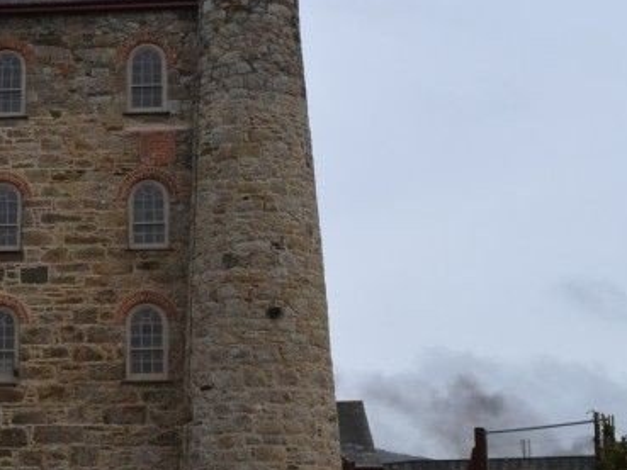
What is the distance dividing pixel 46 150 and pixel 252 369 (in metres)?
5.84

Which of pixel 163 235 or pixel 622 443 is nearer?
pixel 622 443

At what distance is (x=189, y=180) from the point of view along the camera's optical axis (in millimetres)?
24968

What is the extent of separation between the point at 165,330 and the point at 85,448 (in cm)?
227

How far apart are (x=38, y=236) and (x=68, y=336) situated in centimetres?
174

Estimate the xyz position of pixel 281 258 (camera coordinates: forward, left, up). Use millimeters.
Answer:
(22247, 478, -343)

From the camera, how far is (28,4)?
82.8ft

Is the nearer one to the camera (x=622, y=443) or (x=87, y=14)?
(x=622, y=443)

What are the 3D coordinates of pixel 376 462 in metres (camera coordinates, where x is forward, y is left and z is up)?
(40.20, -1.57, -5.86)

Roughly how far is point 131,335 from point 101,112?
379 cm

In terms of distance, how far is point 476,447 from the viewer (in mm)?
22039

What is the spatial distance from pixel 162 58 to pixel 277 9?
298 cm

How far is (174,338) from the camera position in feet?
80.1

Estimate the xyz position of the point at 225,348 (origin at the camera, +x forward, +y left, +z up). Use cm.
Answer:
(2193, 127, -163)

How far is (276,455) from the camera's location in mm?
21662

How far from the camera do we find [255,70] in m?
23.0

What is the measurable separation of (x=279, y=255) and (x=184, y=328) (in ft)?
9.30

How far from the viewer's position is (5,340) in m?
24.4

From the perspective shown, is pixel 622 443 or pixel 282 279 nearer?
pixel 622 443

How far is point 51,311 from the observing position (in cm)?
2450

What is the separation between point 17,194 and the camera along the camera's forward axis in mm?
24905
